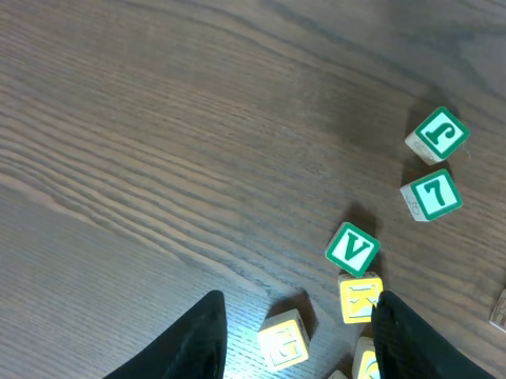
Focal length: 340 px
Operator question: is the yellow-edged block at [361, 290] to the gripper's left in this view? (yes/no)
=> No
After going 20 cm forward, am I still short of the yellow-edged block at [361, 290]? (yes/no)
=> No
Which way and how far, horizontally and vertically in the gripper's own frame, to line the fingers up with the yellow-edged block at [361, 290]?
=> Right: 4.7 cm; down: 10.0 cm
